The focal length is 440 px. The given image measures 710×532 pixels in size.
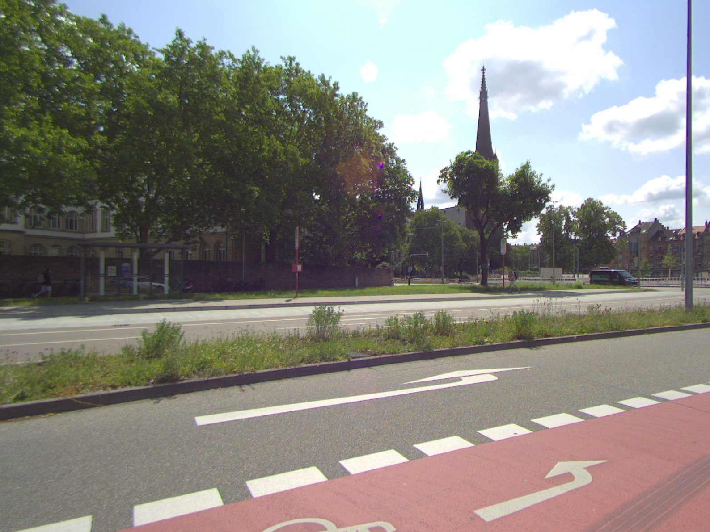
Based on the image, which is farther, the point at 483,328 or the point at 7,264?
the point at 7,264

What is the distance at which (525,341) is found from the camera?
8.45m

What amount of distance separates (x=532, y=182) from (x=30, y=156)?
31.8 metres

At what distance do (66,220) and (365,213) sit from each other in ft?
137

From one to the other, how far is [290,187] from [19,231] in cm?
3843

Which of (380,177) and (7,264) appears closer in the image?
(7,264)

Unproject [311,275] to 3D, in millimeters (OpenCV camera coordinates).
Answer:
(-4167, 905, 43387)

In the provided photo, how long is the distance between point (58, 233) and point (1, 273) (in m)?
41.2

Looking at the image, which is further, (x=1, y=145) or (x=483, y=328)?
(x=1, y=145)

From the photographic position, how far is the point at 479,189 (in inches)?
1370

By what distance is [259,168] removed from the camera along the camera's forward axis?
3169cm

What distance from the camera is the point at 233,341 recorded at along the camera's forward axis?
277 inches

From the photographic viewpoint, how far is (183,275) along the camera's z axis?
105ft

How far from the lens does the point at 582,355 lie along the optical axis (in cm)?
732

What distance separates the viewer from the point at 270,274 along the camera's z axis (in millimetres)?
38660

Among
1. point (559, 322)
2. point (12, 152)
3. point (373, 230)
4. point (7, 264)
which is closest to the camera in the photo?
point (559, 322)

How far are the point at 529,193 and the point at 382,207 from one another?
17.3 m

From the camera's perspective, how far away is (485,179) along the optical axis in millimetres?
35572

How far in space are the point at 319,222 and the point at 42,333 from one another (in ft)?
99.6

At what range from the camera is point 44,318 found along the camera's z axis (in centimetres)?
1482

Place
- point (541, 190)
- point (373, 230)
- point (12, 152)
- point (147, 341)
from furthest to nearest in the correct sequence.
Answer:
1. point (373, 230)
2. point (541, 190)
3. point (12, 152)
4. point (147, 341)

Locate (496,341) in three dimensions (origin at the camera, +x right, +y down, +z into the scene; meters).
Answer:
(2.62, 1.33, 8.00)

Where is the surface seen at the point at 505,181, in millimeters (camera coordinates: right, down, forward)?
(12251, -6619, 35088)
